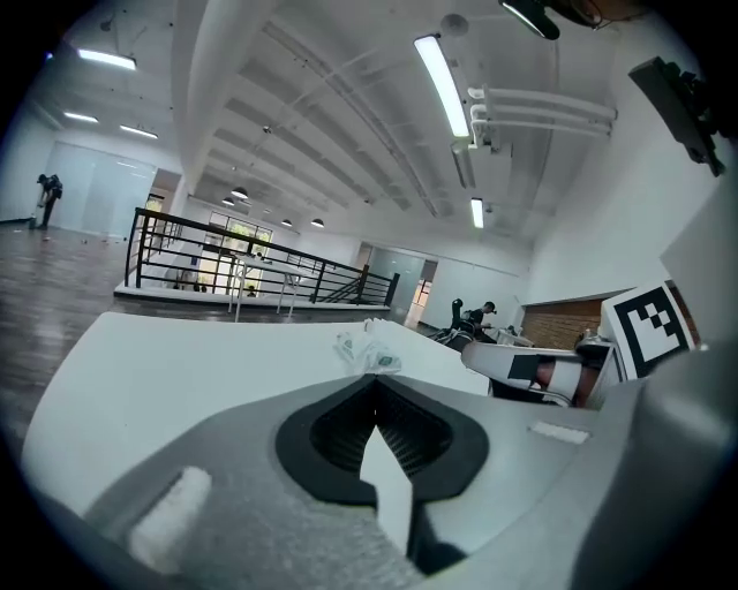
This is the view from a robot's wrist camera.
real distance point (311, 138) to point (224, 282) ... 3.28 metres
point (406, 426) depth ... 0.07 metres
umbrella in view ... N
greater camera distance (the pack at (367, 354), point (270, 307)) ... point (270, 307)
